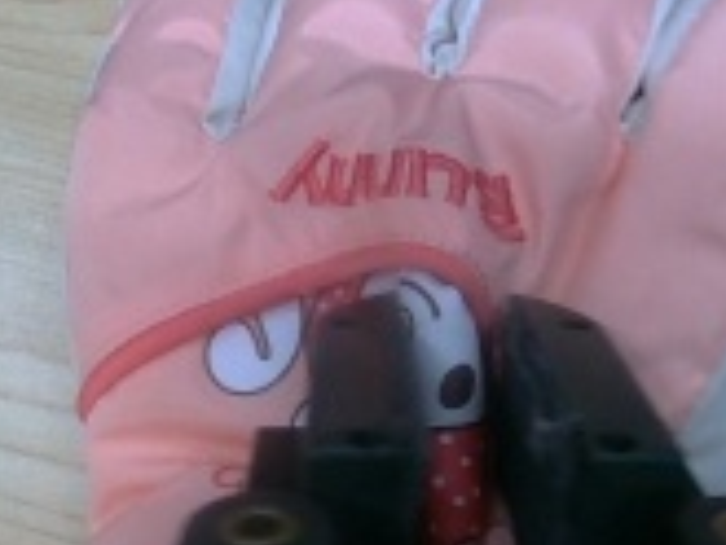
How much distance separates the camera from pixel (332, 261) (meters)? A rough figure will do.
0.10 m.

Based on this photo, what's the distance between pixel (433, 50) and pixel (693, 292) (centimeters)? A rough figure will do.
4 cm.

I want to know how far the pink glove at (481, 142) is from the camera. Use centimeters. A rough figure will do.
11 cm.

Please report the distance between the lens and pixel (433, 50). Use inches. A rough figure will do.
5 in.

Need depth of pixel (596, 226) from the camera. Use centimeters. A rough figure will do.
11 cm.

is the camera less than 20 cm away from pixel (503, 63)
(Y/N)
Y.

